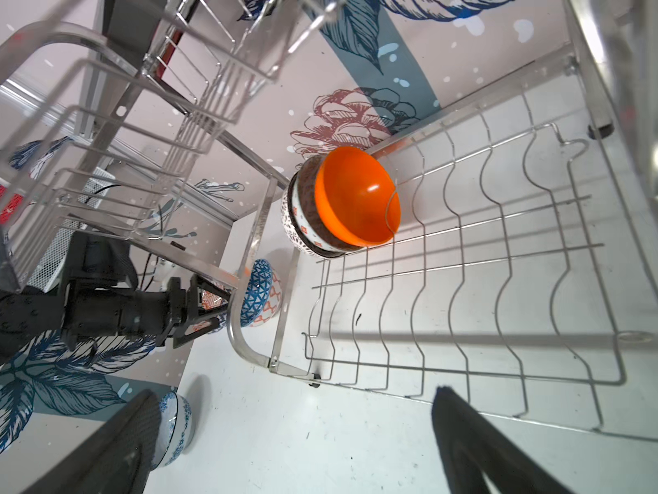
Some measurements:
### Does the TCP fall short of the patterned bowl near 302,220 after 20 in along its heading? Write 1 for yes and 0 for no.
0

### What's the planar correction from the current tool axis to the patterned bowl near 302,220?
right: 0.4 in, then down: 1.2 in

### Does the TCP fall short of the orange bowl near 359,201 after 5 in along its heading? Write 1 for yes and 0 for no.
1

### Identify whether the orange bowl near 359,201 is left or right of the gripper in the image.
right

